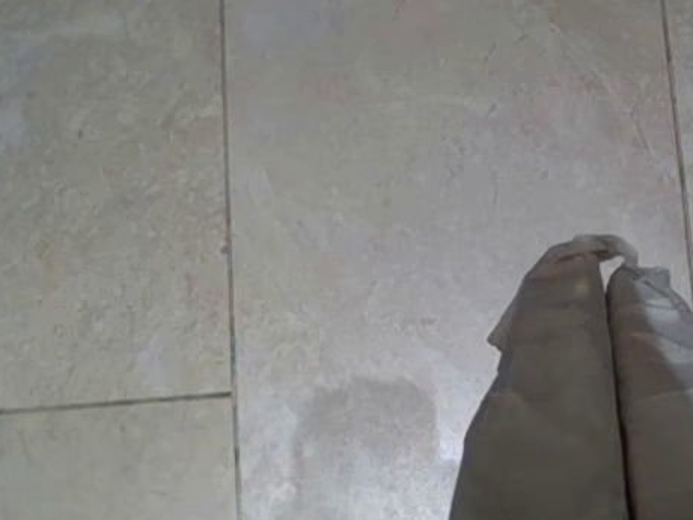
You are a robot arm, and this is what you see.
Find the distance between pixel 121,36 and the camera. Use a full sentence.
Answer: Along the camera's viewing axis, pixel 121,36 is 0.799 metres out.
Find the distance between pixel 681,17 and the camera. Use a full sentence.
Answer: Along the camera's viewing axis, pixel 681,17 is 0.721 metres out.
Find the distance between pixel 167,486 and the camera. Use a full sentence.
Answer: Along the camera's viewing axis, pixel 167,486 is 0.717 metres out.
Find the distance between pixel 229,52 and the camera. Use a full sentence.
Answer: Along the camera's viewing axis, pixel 229,52 is 0.783 metres out.
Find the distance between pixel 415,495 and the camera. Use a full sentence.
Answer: Along the camera's viewing axis, pixel 415,495 is 0.683 metres out.
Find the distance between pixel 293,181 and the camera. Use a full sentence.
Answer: Along the camera's viewing axis, pixel 293,181 is 0.751 metres out.
